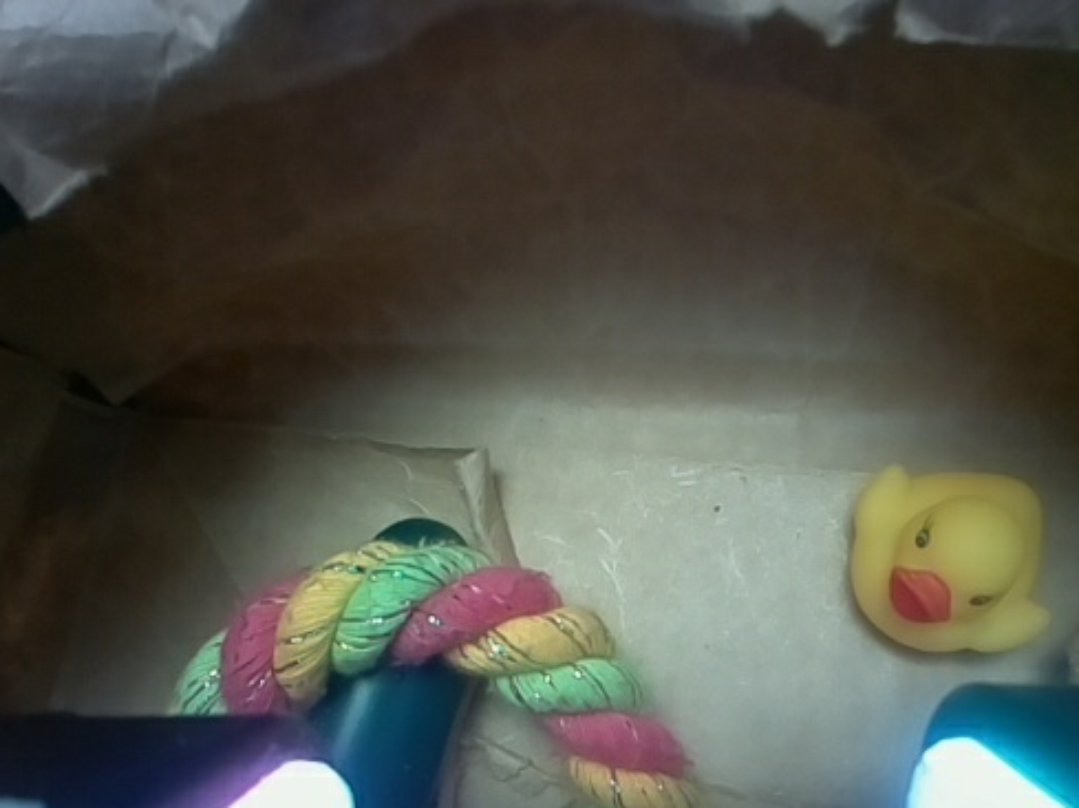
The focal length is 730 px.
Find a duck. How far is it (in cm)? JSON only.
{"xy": [945, 555], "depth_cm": 10.8}
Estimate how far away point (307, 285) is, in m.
0.138
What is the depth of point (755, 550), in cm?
13.7
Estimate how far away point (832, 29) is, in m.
0.072
